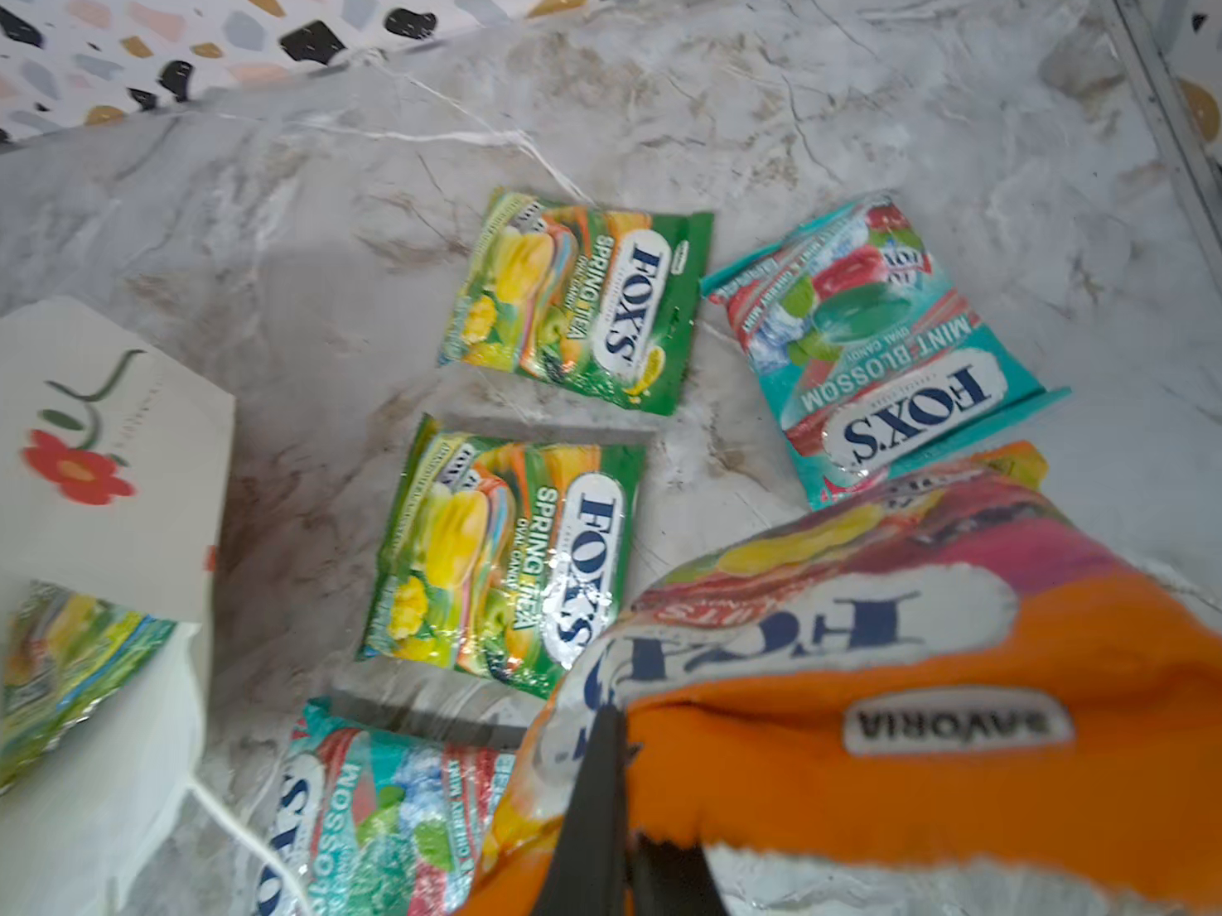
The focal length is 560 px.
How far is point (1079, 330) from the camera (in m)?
0.311
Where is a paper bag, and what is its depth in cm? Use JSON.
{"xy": [40, 445], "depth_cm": 22.8}
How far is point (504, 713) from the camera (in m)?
0.310
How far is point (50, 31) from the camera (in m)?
0.504
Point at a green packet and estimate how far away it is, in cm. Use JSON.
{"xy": [582, 289], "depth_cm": 35.4}
